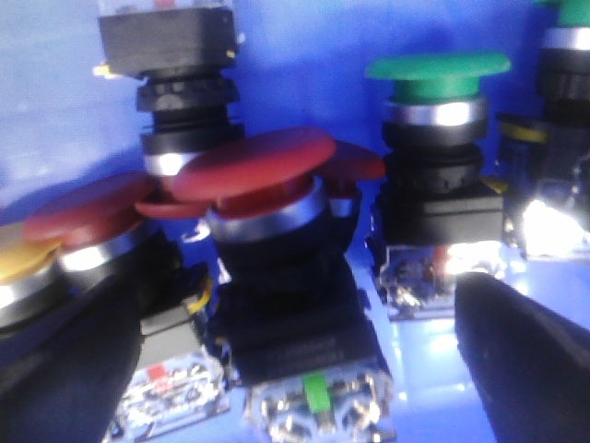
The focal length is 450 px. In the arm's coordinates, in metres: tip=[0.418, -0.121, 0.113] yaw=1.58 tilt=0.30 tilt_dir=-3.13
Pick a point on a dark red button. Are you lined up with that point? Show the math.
Dark red button: pixel (253, 166)
Going straight down, the gripper lands at: (294, 332)
Gap right in the image ≈ -0.010 m
Gap up in the image ≈ 0.041 m
Image right, in the arm's axes = (cos(yaw), sin(yaw)) = (cos(1.58), sin(1.58)) = (-0.009, 1.000)
Image up, in the arm's axes = (-sin(yaw), cos(yaw)) = (-1.000, -0.009)
Move = gap right × image right + gap up × image up = -0.010 × (-0.009, 1.000) + 0.041 × (-1.000, -0.009) = (-0.041, -0.010) m
Target = tip + move = (0.418, -0.121) + (-0.041, -0.010) = (0.377, -0.131) m
Distance to move = √((-0.041)² + (-0.010)²) = 0.042 m
Lined up (within 0.02 m)? 0.042 ≥ 0.02, so no
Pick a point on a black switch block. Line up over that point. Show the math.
Black switch block: pixel (167, 41)
Going straight down, the gripper lands at: (294, 332)
Gap right in the image ≈ -0.034 m
Gap up in the image ≈ 0.072 m
Image right, in the arm's axes = (cos(yaw), sin(yaw)) = (cos(1.58), sin(1.58)) = (-0.009, 1.000)
Image up, in the arm's axes = (-sin(yaw), cos(yaw)) = (-1.000, -0.009)
Move = gap right × image right + gap up × image up = -0.034 × (-0.009, 1.000) + 0.072 × (-1.000, -0.009) = (-0.072, -0.035) m
Target = tip + move = (0.418, -0.121) + (-0.072, -0.035) = (0.346, -0.156) m
Distance to move = √((-0.072)² + (-0.035)²) = 0.080 m
Lined up before moving (within 0.02 m)? 0.080 ≥ 0.02, so no
